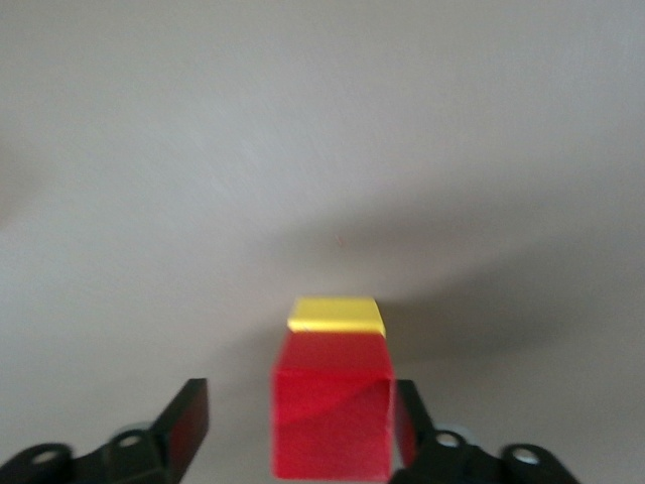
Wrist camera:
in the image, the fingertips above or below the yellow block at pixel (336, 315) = below
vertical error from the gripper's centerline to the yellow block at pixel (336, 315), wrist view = 16 mm up
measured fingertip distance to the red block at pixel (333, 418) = 19 mm
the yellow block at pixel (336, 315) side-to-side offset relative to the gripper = 16 mm right
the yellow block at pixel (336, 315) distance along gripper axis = 69 mm
